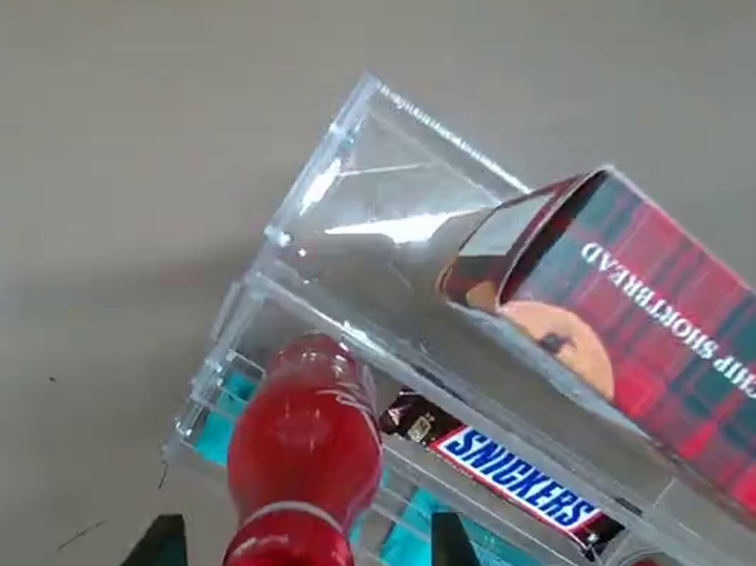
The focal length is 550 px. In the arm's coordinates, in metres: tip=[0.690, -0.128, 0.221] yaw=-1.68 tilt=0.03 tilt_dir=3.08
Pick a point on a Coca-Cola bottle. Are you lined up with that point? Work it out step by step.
Coca-Cola bottle: pixel (295, 495)
Going straight down, the gripper lands at: (312, 526)
Offset right in the picture ≈ -0.002 m
Offset up in the picture ≈ 0.020 m
Picture right, in the arm's axes = (cos(yaw), sin(yaw)) = (cos(-1.68), sin(-1.68)) = (-0.109, -0.994)
Picture up, in the arm's axes = (-sin(yaw), cos(yaw)) = (0.994, -0.109)
Move = offset right * picture right + offset up * picture up = -0.002 * (-0.109, -0.994) + 0.020 * (0.994, -0.109) = (0.020, 0.000) m
New position = tip + move = (0.690, -0.128) + (0.020, 0.000) = (0.710, -0.128) m
Length of the move = sqrt(0.020^2 + 0.000^2) = 0.02000 m
Lined up (within 0.02 m)? 0.02000 >= 0.02, so no
